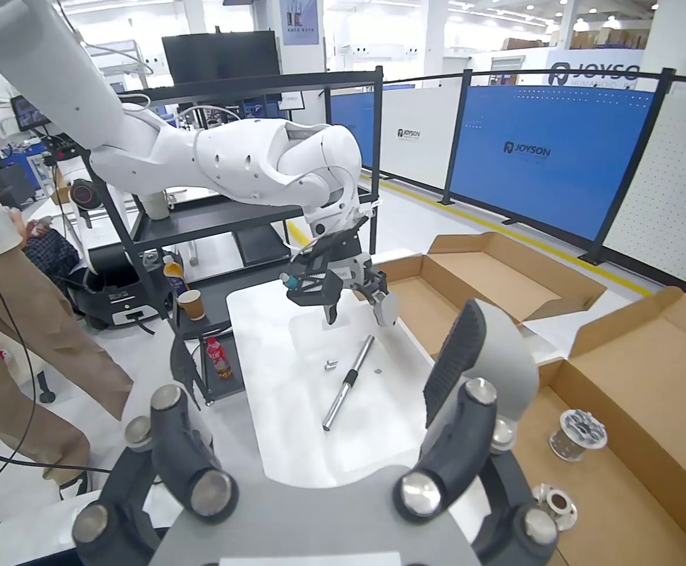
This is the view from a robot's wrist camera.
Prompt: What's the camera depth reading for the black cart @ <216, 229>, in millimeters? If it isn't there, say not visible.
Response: 873

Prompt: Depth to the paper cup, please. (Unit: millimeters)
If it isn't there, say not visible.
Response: 1039

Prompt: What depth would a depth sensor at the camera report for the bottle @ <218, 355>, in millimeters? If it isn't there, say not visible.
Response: 1142

